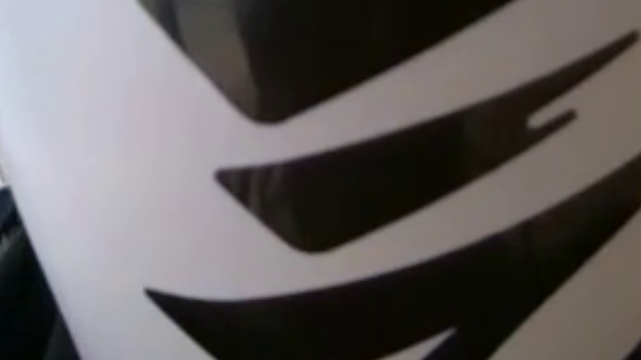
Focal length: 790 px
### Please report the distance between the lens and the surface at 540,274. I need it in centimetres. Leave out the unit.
6.1

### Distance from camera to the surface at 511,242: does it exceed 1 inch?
Yes

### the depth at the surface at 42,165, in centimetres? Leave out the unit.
6.3

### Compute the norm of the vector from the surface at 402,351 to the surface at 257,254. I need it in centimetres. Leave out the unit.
1.4

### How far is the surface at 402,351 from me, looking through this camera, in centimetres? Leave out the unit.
6.3

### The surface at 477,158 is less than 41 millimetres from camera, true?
No

